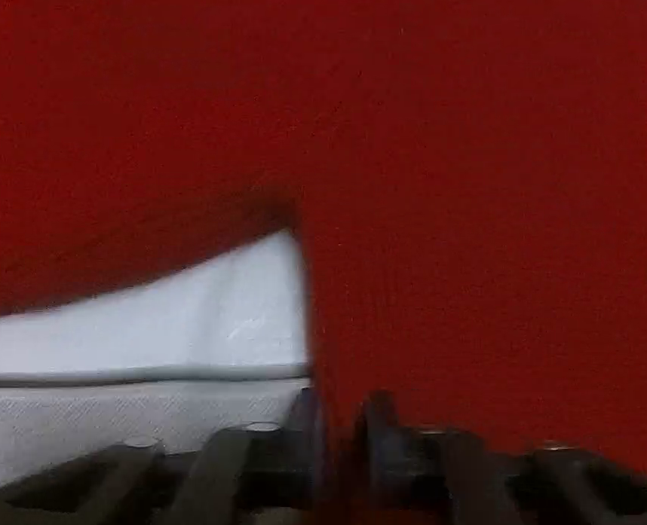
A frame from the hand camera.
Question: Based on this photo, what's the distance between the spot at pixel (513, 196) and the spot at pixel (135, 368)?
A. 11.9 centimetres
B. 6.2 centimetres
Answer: A

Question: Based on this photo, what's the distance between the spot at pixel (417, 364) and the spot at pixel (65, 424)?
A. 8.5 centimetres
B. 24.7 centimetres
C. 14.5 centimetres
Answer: A

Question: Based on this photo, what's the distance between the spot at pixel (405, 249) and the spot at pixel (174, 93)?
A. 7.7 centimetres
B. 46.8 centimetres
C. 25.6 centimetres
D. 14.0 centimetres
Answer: A

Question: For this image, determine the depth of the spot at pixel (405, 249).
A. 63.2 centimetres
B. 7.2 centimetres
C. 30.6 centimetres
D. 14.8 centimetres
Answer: D

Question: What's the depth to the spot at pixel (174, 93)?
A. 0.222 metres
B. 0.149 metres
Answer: B

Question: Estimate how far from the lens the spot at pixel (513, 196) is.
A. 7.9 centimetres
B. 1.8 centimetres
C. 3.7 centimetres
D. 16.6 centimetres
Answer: D

